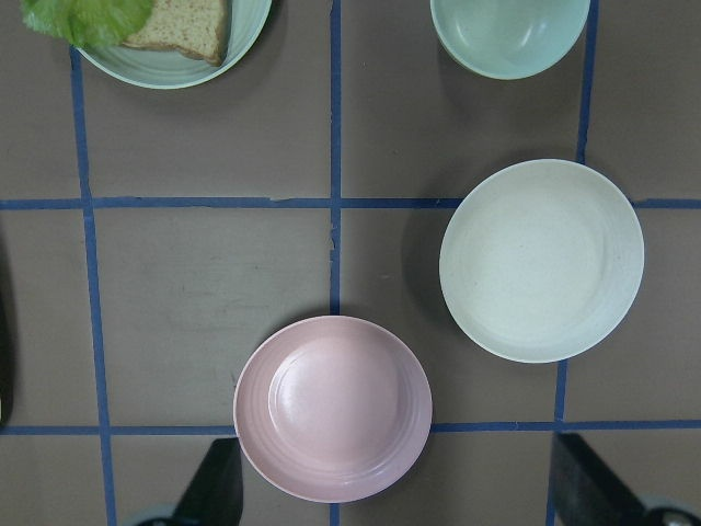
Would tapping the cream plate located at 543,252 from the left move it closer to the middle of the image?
no
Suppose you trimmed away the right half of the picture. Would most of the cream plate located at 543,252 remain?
no
